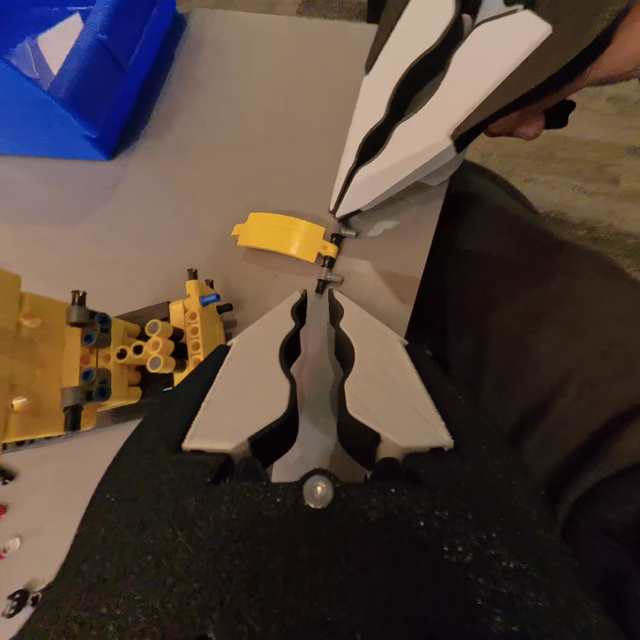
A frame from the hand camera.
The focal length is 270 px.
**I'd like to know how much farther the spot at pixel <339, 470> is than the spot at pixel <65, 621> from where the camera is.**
About 10.0 cm.

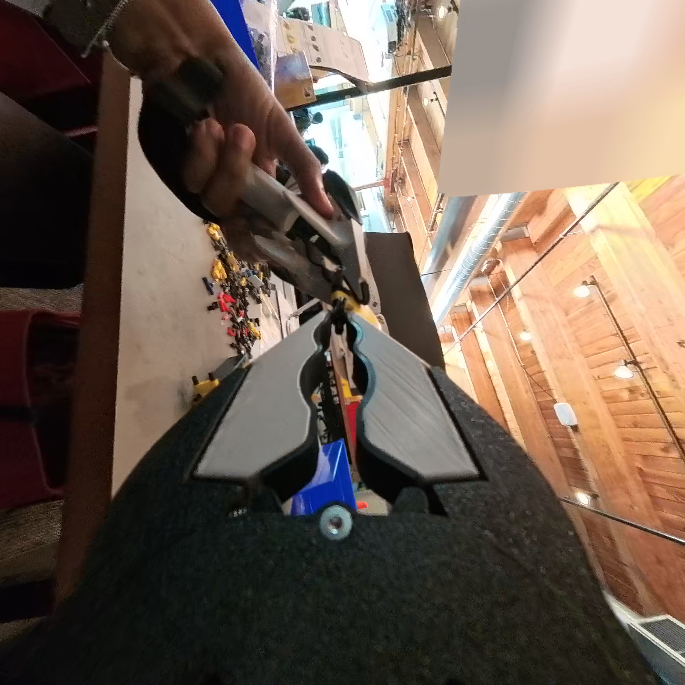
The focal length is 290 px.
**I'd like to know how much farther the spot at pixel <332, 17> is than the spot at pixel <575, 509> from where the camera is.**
About 70.2 cm.

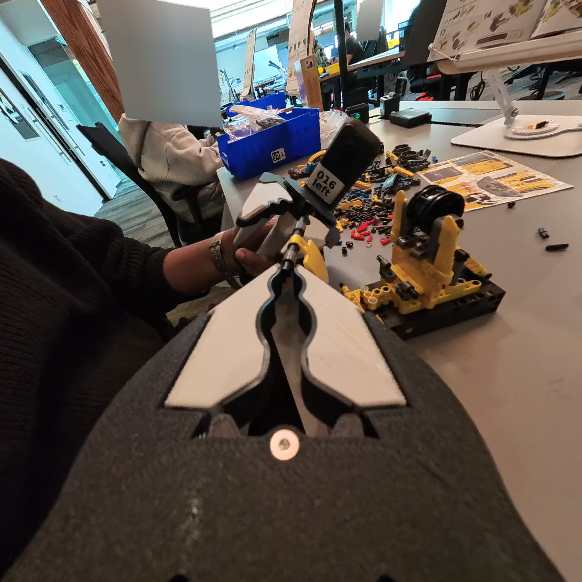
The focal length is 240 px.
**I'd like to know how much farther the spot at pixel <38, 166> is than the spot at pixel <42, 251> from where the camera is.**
About 302.1 cm.

